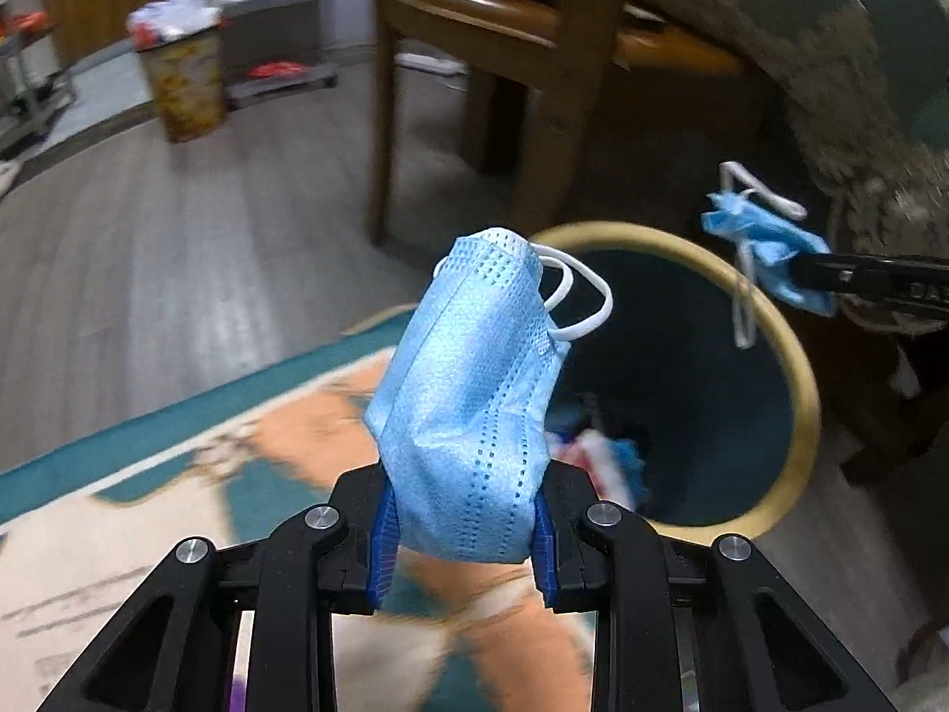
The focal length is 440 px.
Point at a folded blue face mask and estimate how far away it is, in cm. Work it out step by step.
Position in the image: (473, 383)
Edge pixels: (389, 365), (543, 418)
Size in pixels = sqrt((543 - 389)^2 + (418 - 365)^2) = 163 px
Actual size ≈ 4.3 cm
Depth = focal length * actual size / size in pixels = 440 * 4.3 / 163 = 11.6 cm
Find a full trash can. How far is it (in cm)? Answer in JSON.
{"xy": [180, 68], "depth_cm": 75.0}
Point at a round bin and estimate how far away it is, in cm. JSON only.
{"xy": [801, 375], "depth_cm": 26.0}
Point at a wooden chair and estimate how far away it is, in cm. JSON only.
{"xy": [537, 40], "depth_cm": 26.9}
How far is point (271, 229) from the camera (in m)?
0.706
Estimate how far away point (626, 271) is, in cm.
35.6
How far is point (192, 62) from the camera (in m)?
0.761
